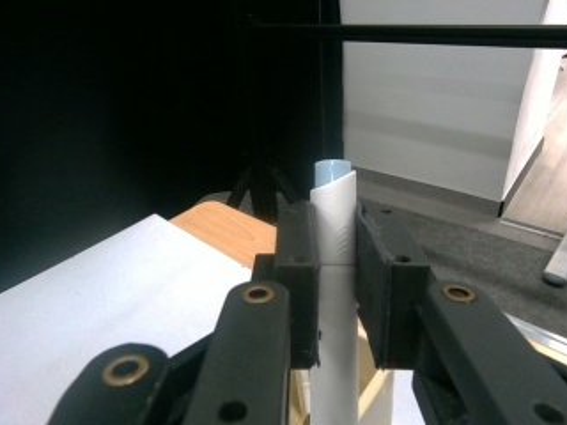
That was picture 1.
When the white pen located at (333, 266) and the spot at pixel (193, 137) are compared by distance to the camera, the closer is the white pen located at (333, 266).
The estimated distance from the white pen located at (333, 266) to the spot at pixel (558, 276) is 1.39m.
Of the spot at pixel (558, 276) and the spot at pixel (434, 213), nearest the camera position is the spot at pixel (558, 276).
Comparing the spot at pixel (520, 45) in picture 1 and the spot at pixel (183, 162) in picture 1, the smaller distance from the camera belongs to the spot at pixel (520, 45) in picture 1.
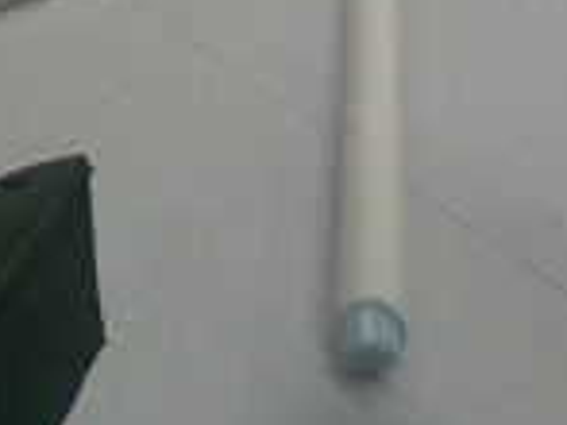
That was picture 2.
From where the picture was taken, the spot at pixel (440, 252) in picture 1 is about 1.38m away.
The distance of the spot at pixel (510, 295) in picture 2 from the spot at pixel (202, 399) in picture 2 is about 0.06m.
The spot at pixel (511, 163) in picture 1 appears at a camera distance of 1.45m.
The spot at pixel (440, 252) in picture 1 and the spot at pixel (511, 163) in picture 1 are 0.46m apart.
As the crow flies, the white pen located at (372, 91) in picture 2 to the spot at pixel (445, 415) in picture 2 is 0.07m.
